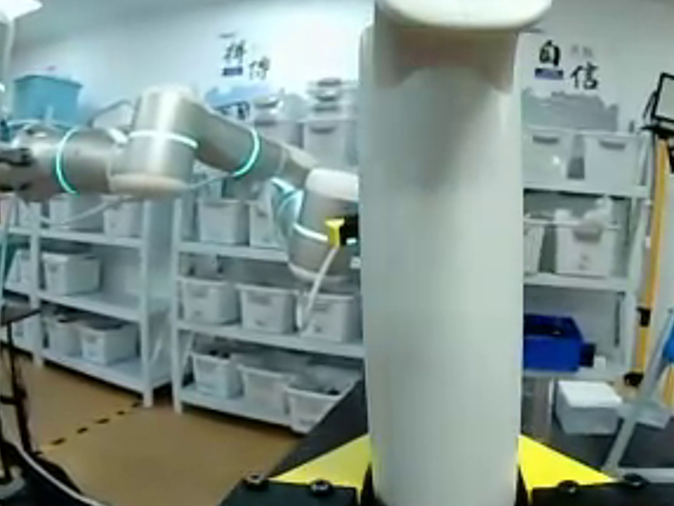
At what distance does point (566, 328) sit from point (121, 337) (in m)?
2.742

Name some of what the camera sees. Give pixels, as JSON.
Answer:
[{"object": "pipette", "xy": [439, 297]}]

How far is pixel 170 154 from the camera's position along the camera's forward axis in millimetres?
761

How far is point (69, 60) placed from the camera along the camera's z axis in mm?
3696

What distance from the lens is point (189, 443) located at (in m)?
2.299

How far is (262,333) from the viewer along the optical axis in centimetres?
247.2

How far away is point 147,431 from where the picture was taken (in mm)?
2378

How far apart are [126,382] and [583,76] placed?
3.242 metres

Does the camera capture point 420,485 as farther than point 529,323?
No

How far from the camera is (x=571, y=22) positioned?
2.413m

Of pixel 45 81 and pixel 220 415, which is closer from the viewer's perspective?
pixel 220 415

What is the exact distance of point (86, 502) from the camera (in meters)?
1.065

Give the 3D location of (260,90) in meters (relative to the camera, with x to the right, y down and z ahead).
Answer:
(-0.517, -1.019, 3.037)

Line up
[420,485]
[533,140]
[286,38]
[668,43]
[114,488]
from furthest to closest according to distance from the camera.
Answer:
[286,38], [668,43], [533,140], [114,488], [420,485]

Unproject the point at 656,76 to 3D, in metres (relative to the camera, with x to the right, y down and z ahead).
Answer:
(1.751, -1.032, 2.260)

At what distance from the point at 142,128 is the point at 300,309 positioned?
176.2 centimetres

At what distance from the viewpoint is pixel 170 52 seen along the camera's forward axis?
329.9cm

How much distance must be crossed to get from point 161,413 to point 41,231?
61.33 inches
